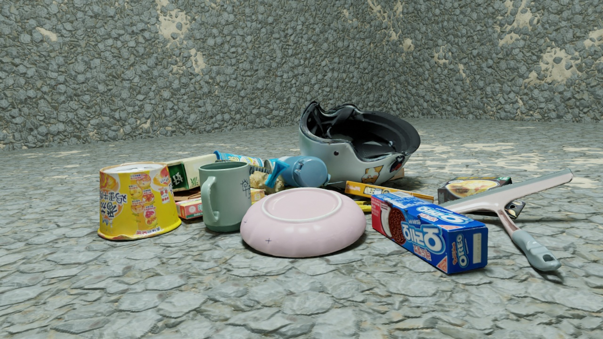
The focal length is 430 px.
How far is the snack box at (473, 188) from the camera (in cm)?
77.5
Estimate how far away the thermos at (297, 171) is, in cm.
86.7
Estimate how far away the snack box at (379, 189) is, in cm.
80.9
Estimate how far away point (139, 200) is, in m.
0.686
